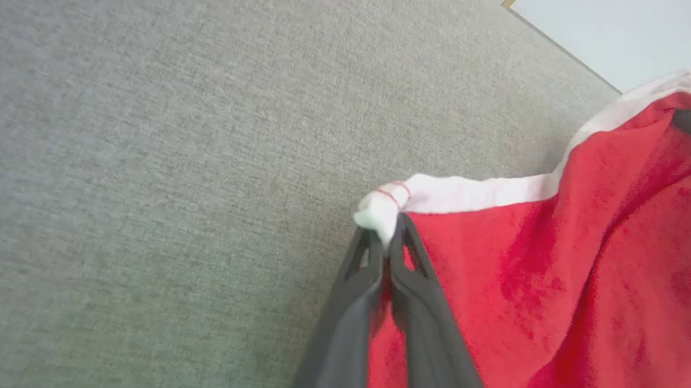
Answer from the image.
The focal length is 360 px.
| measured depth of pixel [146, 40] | 13.9 centimetres |
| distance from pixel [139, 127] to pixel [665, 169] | 26.0 centimetres |
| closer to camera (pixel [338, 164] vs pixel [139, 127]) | pixel [139, 127] |
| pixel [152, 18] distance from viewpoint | 14.2 centimetres |
